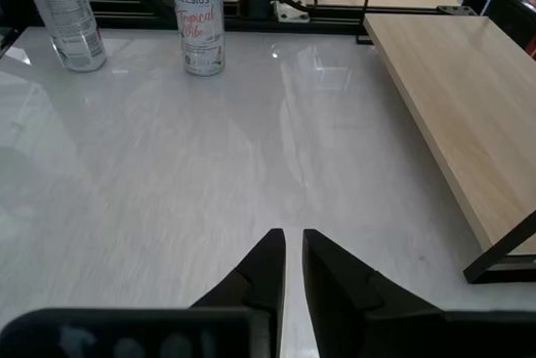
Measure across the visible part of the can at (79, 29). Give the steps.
Actual size ≈ 5.7 cm
Endpoints: (51, 40), (95, 23)
Size in the image = √((95 − 51)² + (40 − 23)²) = 47 px
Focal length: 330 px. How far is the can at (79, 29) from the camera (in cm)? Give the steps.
Depth = focal length × actual size ÷ size in the image = 330 × 5.7 ÷ 47 = 40.0 cm
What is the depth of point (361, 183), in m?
0.340
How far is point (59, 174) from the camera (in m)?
0.327
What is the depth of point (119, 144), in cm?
35.8
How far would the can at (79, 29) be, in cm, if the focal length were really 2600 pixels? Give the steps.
Depth = focal length × actual size ÷ size in the image = 2600 × 5.7 ÷ 47 = 315.3 cm
